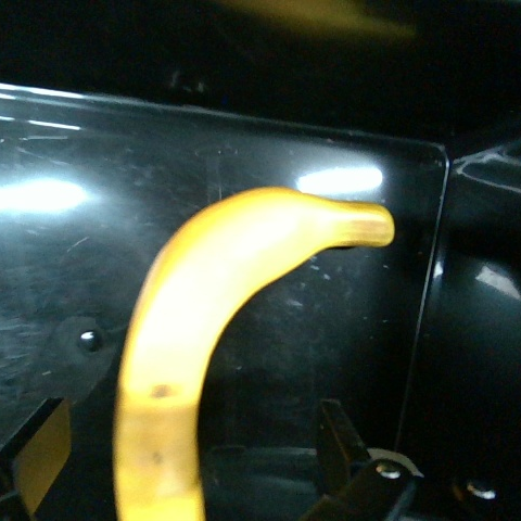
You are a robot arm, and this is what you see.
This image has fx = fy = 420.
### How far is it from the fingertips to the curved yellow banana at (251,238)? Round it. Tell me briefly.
0.08 m, roughly.

